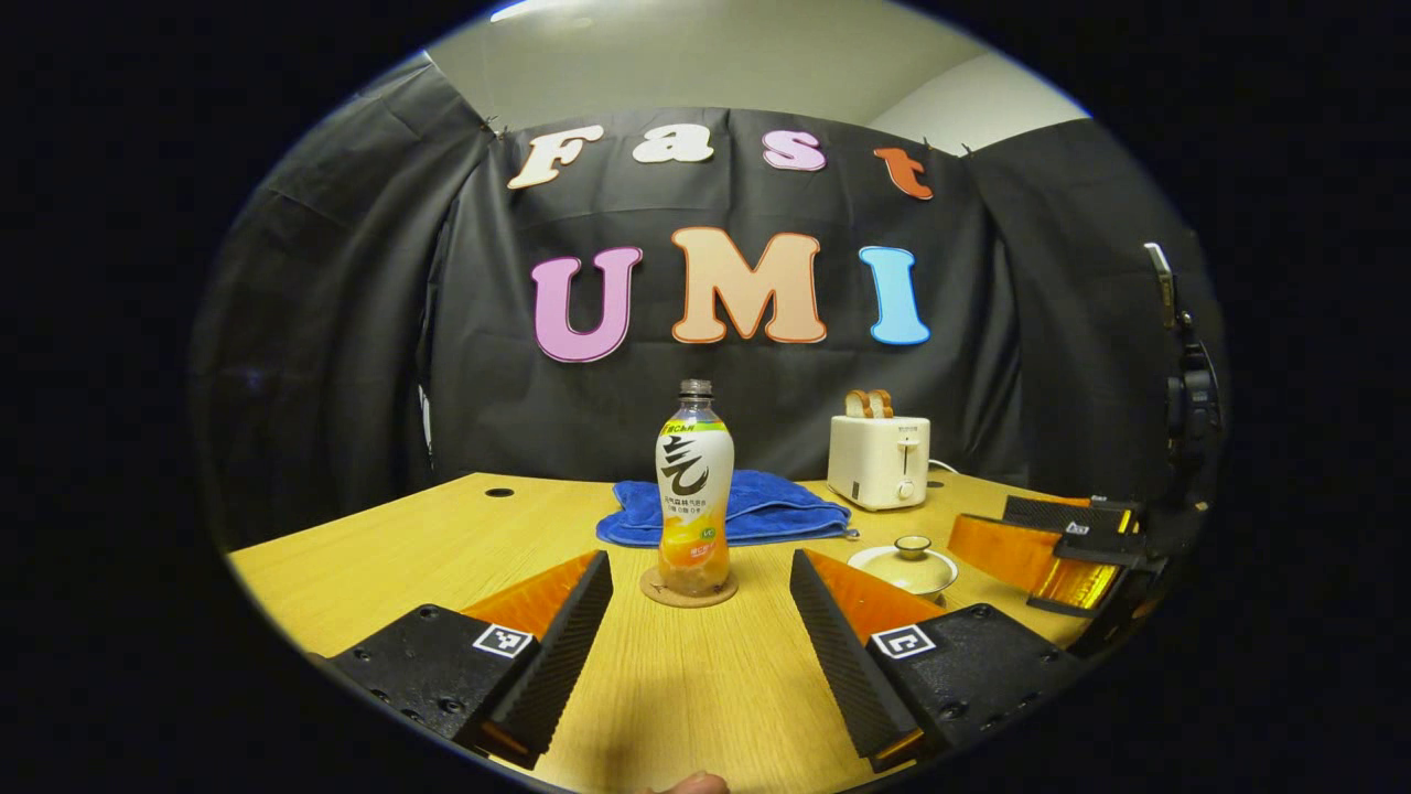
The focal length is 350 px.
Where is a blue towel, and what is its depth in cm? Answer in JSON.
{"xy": [776, 511], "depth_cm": 41.0}
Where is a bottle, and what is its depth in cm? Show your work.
Position in the image: (692, 439)
Endpoints: (659, 487), (729, 487)
Apparent span = 729 − 659 = 70 px
Physical span ≈ 5.0 cm
Depth = focal length × physical span / apparent span = 350 × 5.0 / 70 = 25.0 cm
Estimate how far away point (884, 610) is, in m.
0.09
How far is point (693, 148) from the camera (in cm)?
76.5
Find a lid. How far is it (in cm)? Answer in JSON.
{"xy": [904, 564], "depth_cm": 19.6}
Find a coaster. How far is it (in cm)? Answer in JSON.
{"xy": [654, 588], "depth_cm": 26.4}
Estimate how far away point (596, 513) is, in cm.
47.6
